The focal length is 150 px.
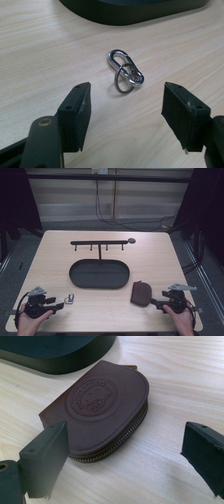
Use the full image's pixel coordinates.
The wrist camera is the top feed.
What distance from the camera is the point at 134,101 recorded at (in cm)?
15.1

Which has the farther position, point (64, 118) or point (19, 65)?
point (19, 65)

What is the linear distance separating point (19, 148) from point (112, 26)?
0.163 metres

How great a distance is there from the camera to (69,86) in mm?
141

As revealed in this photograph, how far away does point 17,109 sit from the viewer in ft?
0.400

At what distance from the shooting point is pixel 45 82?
13.7cm

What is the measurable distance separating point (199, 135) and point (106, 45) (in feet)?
0.426

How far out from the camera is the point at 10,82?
13.0 centimetres

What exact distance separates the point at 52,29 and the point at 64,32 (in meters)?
0.012

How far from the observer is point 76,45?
0.163m

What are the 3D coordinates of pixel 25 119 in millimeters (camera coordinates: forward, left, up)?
(121, 69, -28)

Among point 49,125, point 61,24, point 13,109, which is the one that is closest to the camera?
point 49,125

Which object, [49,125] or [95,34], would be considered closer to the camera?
[49,125]

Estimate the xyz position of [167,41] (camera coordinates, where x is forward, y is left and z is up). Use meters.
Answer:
(0.201, -0.074, 0.057)

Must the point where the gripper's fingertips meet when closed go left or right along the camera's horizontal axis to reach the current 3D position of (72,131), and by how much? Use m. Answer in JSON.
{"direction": "left", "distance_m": 0.028}

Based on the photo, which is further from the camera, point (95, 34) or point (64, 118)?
point (95, 34)

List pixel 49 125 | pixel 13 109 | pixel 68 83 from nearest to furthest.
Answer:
1. pixel 49 125
2. pixel 13 109
3. pixel 68 83

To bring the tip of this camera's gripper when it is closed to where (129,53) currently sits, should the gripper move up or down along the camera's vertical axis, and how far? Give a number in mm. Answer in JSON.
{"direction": "up", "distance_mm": 43}

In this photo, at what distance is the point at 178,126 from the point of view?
8.2 centimetres

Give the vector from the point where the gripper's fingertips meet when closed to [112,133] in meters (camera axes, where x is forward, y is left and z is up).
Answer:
(0.019, 0.009, -0.035)

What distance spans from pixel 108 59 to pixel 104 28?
0.046 m

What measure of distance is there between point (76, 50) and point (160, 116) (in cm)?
11.0

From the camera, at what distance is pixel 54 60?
0.149 metres

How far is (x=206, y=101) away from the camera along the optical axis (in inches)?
6.80

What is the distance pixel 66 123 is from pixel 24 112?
0.240ft

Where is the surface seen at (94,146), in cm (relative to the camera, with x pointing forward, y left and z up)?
(12.4, 1.4, -5.1)

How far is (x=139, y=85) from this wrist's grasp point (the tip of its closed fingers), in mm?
45
